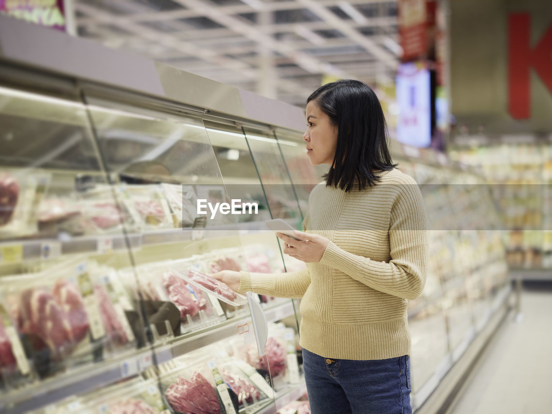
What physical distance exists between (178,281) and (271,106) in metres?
1.01

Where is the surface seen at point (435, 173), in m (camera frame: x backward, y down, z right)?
(-5.08, -0.35, 1.66)

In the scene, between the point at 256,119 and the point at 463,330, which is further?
the point at 463,330

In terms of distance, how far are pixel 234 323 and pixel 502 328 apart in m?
5.25

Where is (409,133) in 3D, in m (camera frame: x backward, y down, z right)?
(-9.21, -1.39, 2.53)

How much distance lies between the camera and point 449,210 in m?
5.05

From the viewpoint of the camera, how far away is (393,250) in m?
1.60

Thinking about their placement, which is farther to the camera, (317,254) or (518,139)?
(518,139)

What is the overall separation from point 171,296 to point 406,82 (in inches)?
326

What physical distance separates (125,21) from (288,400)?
38.1ft

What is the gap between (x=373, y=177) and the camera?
5.32 ft

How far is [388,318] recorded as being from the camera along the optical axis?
1.63 metres

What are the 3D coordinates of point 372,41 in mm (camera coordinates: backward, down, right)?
(-13871, -4714, 2760)

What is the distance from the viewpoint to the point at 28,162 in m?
1.75

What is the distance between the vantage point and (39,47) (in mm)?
1278

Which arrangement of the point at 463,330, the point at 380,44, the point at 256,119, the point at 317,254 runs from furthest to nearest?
the point at 380,44 → the point at 463,330 → the point at 256,119 → the point at 317,254

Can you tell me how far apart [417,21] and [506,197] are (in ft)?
12.5

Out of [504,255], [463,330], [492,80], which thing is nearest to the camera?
[463,330]

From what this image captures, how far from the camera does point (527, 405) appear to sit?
3907 millimetres

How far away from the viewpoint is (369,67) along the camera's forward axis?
55.3ft

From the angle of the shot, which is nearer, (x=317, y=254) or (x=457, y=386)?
(x=317, y=254)

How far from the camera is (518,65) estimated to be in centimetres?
902

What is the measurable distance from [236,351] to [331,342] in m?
0.64
